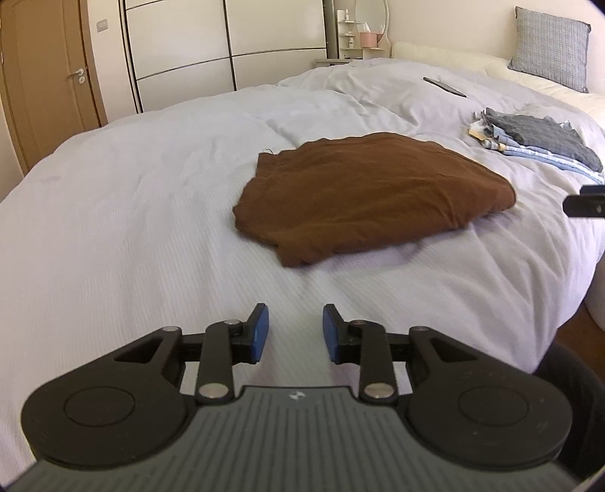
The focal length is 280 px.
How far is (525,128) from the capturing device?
16.94 inches

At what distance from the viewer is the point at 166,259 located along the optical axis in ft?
0.752

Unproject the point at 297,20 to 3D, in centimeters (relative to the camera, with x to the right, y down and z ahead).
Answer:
(-1.3, -188.6, 181.8)

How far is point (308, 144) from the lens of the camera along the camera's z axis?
372 mm

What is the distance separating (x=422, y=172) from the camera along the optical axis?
26.2 centimetres

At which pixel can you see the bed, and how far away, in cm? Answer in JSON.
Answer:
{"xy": [114, 212], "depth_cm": 32.9}

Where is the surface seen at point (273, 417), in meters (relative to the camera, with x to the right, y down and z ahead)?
(-0.005, 0.037, 0.051)

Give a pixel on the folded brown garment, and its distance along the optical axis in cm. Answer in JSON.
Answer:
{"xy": [374, 197], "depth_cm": 25.0}

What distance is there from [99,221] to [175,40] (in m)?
2.073

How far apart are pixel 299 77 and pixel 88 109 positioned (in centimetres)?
162.2

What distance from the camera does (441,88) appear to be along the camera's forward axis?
652mm

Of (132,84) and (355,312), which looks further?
(132,84)

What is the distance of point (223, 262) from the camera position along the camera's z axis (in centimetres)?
22.4

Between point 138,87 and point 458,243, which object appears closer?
point 458,243

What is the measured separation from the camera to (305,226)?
0.777ft

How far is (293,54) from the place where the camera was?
6.554 feet

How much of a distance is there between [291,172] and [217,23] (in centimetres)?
217.3

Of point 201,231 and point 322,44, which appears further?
point 322,44

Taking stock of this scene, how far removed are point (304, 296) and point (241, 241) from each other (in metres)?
0.086
